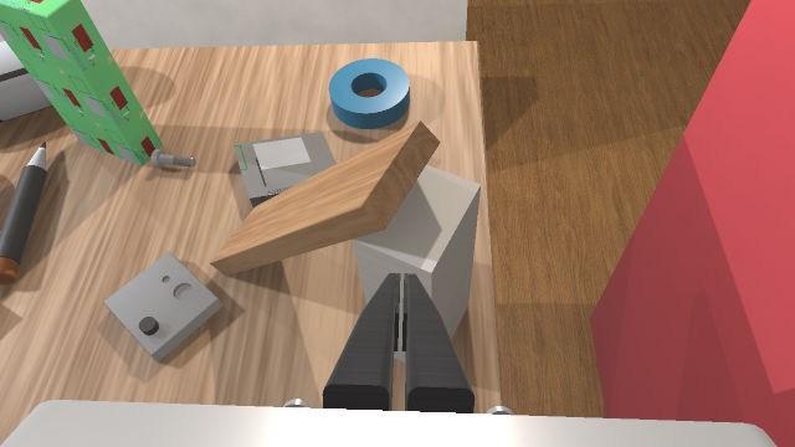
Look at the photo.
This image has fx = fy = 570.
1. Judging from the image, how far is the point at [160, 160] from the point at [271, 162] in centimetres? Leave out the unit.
9.5
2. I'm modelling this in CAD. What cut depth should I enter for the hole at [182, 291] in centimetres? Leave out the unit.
0.3
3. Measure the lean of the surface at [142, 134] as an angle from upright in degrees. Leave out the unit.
0
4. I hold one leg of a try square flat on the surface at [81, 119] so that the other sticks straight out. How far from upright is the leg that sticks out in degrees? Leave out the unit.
90
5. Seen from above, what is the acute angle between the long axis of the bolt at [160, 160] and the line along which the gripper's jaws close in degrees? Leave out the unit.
10
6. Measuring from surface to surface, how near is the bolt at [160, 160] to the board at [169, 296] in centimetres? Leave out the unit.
8.6
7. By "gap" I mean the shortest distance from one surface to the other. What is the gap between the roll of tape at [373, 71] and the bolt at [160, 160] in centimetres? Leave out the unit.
12.5
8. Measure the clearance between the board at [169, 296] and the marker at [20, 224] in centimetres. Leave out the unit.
7.9
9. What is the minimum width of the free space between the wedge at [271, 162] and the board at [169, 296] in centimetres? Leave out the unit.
6.8
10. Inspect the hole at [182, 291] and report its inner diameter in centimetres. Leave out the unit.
1.3
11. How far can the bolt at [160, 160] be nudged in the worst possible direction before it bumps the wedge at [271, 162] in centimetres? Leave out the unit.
3.4
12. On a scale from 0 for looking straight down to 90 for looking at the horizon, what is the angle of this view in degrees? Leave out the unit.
35
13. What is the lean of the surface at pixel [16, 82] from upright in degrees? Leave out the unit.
26
